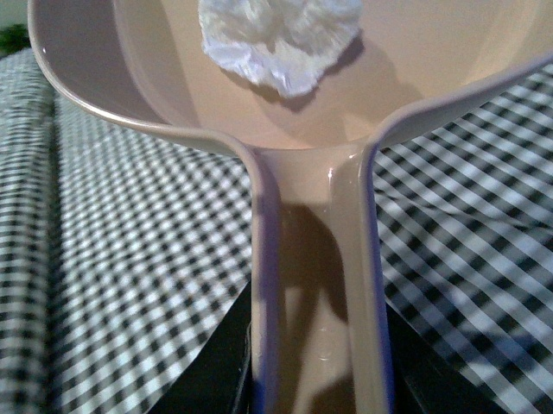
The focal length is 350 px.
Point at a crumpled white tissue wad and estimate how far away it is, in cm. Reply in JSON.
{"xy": [278, 39], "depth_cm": 15.6}
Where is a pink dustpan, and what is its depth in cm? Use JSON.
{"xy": [415, 70], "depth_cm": 14.7}
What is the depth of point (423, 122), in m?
0.089
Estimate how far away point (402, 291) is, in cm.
25.3
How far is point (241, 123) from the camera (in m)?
0.161
